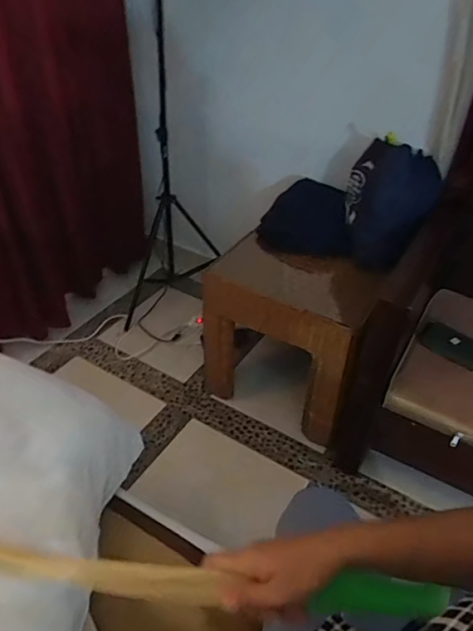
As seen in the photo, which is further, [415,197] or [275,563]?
[415,197]

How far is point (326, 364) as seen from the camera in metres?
1.319

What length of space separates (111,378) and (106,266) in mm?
544

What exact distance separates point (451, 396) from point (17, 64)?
1557 millimetres

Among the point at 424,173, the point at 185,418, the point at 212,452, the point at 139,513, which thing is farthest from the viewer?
the point at 185,418

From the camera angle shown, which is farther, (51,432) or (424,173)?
(424,173)

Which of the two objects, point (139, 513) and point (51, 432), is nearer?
point (51, 432)

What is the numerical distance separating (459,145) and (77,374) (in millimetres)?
1275

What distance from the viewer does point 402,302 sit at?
4.775 feet

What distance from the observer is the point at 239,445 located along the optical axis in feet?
4.797

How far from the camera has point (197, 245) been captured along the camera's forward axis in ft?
6.912

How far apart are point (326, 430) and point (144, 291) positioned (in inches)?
34.61

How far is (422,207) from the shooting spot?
133.2 cm

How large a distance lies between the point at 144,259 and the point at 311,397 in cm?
102.3

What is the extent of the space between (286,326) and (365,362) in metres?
0.217

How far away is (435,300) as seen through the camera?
1417mm

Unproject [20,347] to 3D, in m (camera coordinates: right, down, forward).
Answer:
(-0.764, 0.113, 1.741)

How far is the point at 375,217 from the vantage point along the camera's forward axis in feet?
4.377

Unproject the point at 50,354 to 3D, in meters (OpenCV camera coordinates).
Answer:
(-0.683, 0.145, 1.808)

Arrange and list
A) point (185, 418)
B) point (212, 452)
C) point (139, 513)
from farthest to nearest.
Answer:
point (185, 418) > point (212, 452) > point (139, 513)

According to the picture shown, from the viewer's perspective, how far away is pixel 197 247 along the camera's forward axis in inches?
84.12

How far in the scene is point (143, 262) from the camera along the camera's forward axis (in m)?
2.087

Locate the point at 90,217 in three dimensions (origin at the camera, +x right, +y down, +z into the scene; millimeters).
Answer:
(-574, -384, 1943)
